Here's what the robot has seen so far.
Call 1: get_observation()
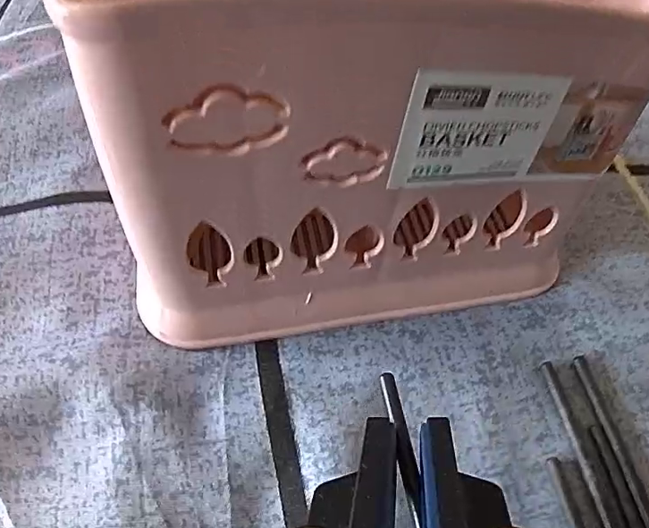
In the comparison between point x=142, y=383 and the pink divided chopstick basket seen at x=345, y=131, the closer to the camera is the pink divided chopstick basket seen at x=345, y=131.
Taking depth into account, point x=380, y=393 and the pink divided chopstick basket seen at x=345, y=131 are 77 millimeters apart.
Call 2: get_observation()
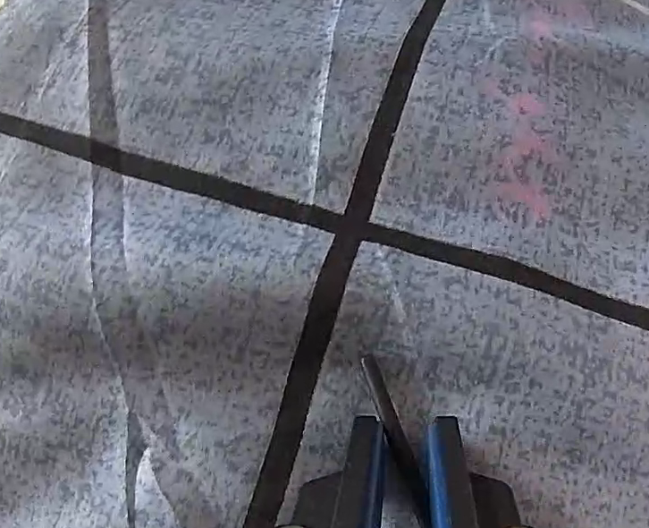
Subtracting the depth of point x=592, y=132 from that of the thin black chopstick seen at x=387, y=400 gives -32 millimeters.
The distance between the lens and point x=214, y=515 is 112 millimeters.
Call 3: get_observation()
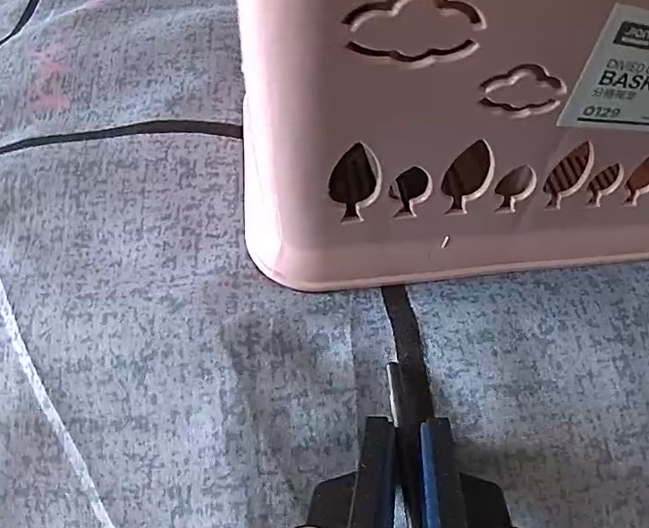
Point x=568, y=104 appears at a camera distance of 108 millimeters.
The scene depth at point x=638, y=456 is 121 millimeters.
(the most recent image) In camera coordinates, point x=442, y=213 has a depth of 138 millimeters.
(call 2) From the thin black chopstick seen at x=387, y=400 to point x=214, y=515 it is 48 millimeters.
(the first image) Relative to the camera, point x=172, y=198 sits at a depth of 121 millimeters.
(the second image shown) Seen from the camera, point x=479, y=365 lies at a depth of 127 millimeters.
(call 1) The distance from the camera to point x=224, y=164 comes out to 116 millimeters.
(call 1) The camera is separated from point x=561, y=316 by 173 millimeters.
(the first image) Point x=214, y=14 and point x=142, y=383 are 106 millimeters apart.
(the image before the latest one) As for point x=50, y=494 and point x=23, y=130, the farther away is point x=23, y=130.
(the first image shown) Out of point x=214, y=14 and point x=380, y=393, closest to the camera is point x=214, y=14.
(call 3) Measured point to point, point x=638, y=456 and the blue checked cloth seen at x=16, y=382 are 167 millimeters apart.
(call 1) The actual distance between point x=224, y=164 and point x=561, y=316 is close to 123 millimeters.
